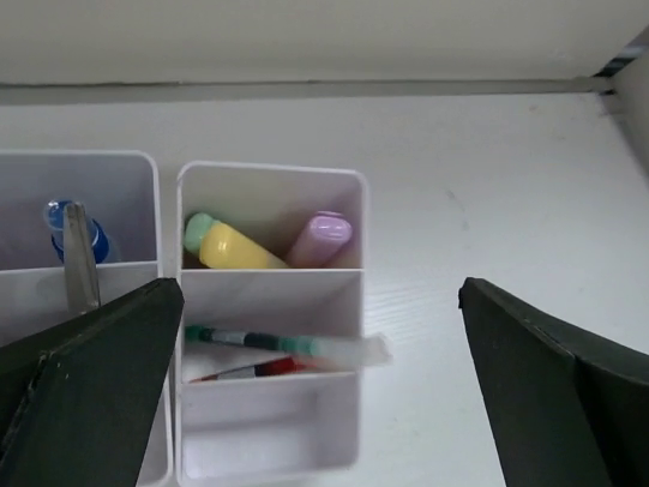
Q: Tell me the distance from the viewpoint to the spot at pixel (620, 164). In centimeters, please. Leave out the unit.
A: 52.0
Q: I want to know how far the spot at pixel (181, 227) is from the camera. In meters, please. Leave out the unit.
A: 0.230
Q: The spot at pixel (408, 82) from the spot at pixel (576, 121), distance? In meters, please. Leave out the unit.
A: 0.209
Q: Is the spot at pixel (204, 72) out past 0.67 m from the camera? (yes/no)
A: No.
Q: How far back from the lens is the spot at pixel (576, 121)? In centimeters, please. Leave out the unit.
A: 52.9
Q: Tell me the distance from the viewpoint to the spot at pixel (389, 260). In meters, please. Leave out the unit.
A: 0.388
